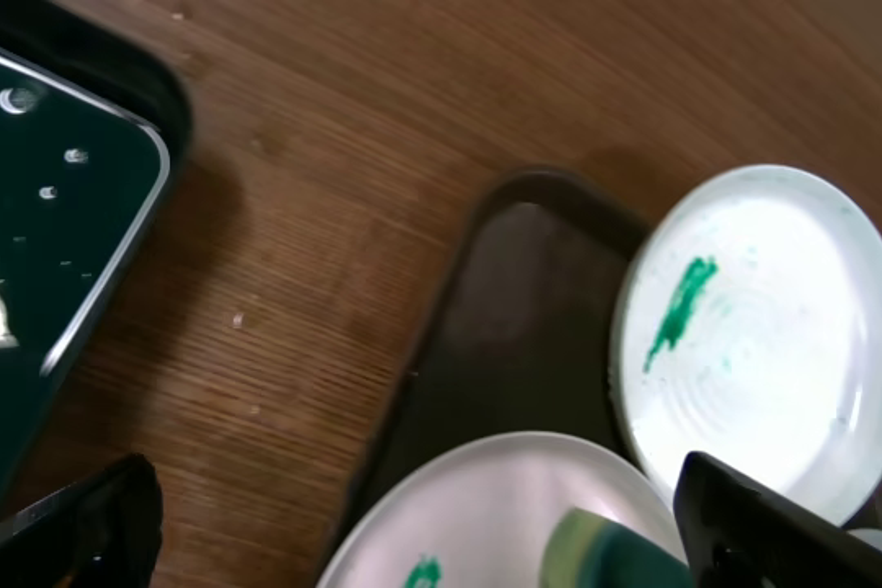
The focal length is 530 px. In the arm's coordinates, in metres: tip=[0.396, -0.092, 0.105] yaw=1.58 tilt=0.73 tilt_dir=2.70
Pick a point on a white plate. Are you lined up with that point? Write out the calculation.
White plate: at (768, 384)
Where the gripper would land if lowered straight down: (304, 436)
Error right in the image ≈ 0.248 m
Error up in the image ≈ 0.024 m
Image right, in the arm's axes = (cos(yaw), sin(yaw)) = (cos(1.58), sin(1.58)) = (-0.009, 1.000)
Image up, in the arm's axes = (-sin(yaw), cos(yaw)) = (-1.000, -0.009)
Move = error right × image right + error up × image up = 0.248 × (-0.009, 1.000) + 0.024 × (-1.000, -0.009) = (-0.026, 0.248) m
Target = tip + move = (0.396, -0.092) + (-0.026, 0.248) = (0.370, 0.156) m
Length of the move = √((-0.026)² + 0.248²) = 0.249 m
Lined up (within 0.02 m)? 0.249 ≥ 0.02, so no
